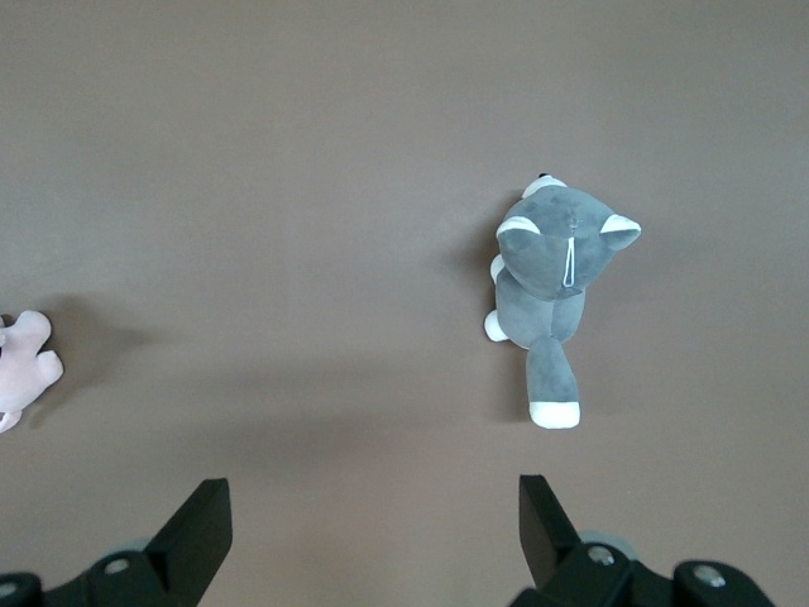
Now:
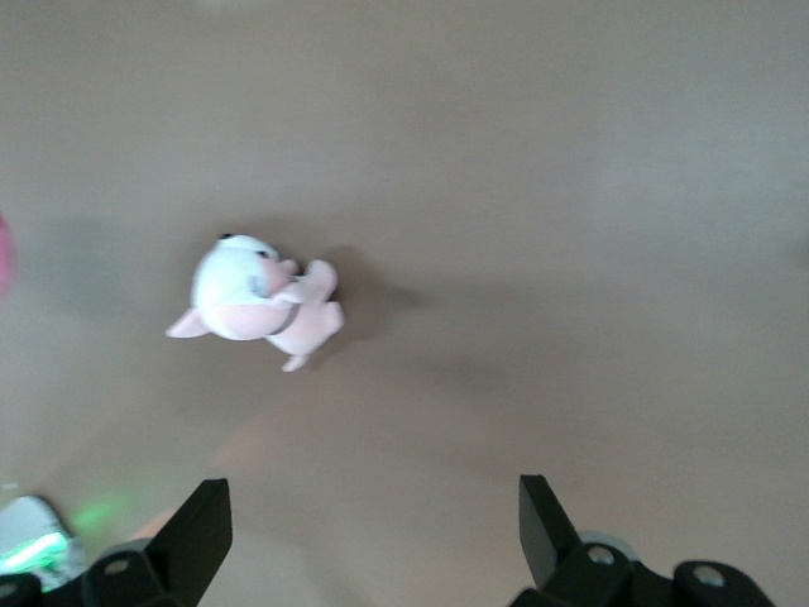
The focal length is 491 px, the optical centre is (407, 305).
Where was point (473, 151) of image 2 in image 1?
[179, 199]
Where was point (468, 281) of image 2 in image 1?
[187, 314]
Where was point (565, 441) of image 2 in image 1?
[292, 445]
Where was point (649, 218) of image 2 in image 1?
[328, 247]
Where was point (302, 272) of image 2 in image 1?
[10, 324]
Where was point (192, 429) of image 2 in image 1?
out of view
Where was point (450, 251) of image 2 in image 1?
[168, 288]
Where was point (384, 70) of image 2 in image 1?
[87, 127]
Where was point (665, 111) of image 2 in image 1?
[328, 166]
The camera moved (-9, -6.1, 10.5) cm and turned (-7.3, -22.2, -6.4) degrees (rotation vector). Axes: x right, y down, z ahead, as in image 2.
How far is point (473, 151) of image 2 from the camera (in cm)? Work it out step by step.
Same point in image 1: (179, 199)
Lens distortion: small
Without the rotation = (179, 199) rotated by (7.3, 22.2, 6.4) degrees = (395, 130)
Parallax in x = 395 - 473 = -78 px
Pixels from centre = 395 - 407 = -12 px
Depth = (focal length * move right - pixels from centre * move ahead) / parallax = (491 * (-9) - (-12) * 10.5) / (-78) = (-4419 - (-126)) / (-78) = -4293 / (-78) = 55.0 cm
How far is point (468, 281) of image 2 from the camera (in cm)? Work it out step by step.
Same point in image 1: (187, 314)
Lens distortion: small
Without the rotation = (187, 314) rotated by (7.3, 22.2, 6.4) degrees = (393, 240)
Parallax in x = 393 - 468 = -75 px
Pixels from centre = 393 - 407 = -14 px
Depth = (focal length * move right - pixels from centre * move ahead) / parallax = (491 * (-9) - (-14) * 10.5) / (-75) = (-4419 - (-147)) / (-75) = -4272 / (-75) = 57.0 cm
